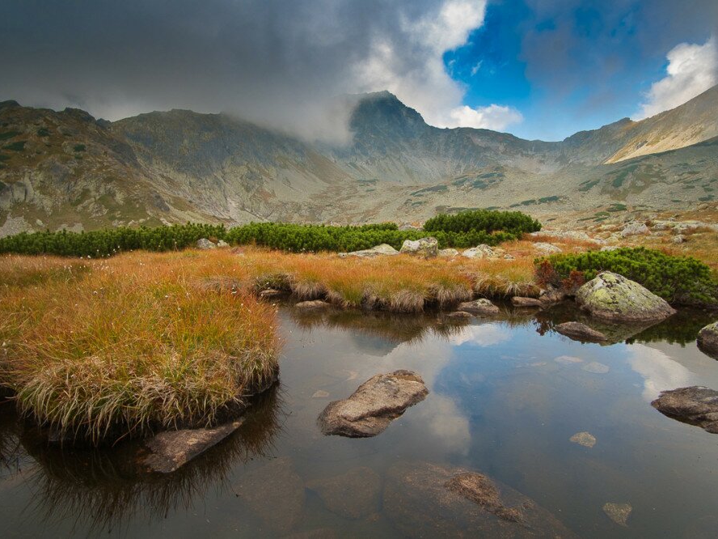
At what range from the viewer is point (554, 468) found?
611 centimetres

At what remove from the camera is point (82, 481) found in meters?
5.78

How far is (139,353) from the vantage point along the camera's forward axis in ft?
23.7

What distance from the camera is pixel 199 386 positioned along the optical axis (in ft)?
23.1

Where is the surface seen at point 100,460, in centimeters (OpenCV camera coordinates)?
(-422, 313, 619)

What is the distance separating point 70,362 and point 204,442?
2.84 metres

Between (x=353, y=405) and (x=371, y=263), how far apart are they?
14.3m

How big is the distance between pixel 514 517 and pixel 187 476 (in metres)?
4.87

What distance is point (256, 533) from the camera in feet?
16.1

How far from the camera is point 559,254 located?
20158 mm

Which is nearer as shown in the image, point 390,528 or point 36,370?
point 390,528

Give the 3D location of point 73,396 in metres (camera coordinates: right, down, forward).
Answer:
(-4.92, 2.19, 6.54)

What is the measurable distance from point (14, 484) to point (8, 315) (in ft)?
15.0

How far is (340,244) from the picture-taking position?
1142 inches

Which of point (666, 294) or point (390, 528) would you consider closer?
point (390, 528)

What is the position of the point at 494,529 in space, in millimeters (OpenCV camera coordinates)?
(1773, 3399, 4880)

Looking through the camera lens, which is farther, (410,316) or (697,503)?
(410,316)

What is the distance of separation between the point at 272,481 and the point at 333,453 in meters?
1.11

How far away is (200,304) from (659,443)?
10.1m

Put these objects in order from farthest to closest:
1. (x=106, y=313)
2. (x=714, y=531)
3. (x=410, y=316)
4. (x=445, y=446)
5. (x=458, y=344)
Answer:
1. (x=410, y=316)
2. (x=458, y=344)
3. (x=106, y=313)
4. (x=445, y=446)
5. (x=714, y=531)

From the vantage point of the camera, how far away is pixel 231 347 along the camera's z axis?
827 cm

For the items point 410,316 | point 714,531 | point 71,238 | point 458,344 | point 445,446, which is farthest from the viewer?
point 71,238

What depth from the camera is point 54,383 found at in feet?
21.9
